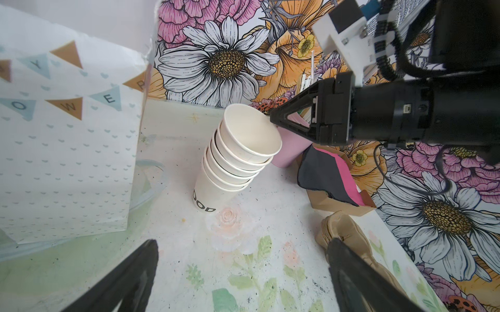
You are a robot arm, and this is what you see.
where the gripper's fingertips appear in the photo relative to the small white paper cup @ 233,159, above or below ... below
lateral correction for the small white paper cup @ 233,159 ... left
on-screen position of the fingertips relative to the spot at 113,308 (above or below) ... above
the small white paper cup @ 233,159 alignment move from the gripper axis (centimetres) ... left by 1.6 / down by 3.1
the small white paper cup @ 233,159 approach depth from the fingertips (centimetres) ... 14.8
